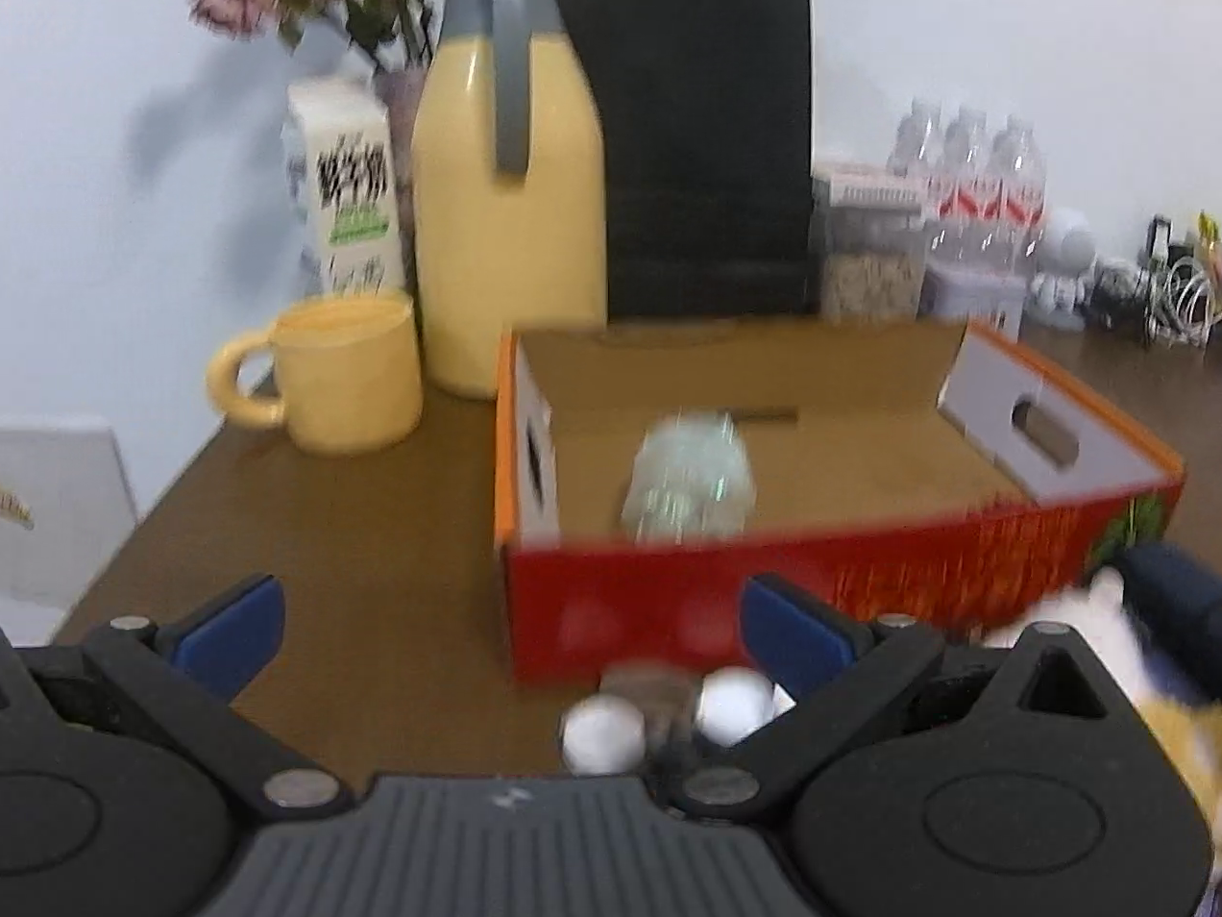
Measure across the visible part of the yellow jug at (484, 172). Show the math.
Physical span ≈ 12.9 cm
Edges: (415, 175), (602, 169)
Apparent span = √((602 - 415)² + (175 - 169)²) = 187 px
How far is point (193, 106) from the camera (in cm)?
68.1
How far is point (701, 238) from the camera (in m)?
0.597
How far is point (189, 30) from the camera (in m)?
0.646
